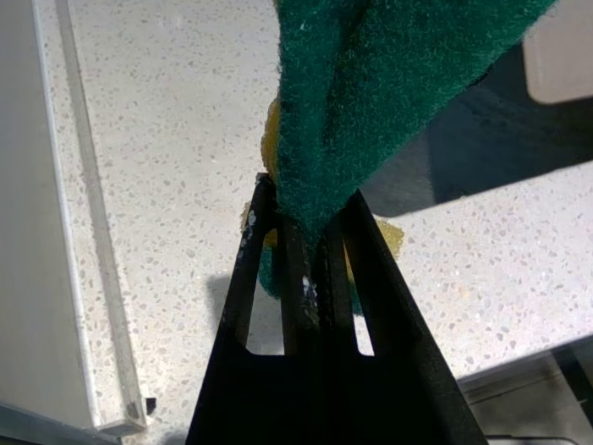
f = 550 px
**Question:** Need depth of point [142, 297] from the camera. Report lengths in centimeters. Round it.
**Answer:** 31 cm

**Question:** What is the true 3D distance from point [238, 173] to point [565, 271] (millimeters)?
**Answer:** 203 mm

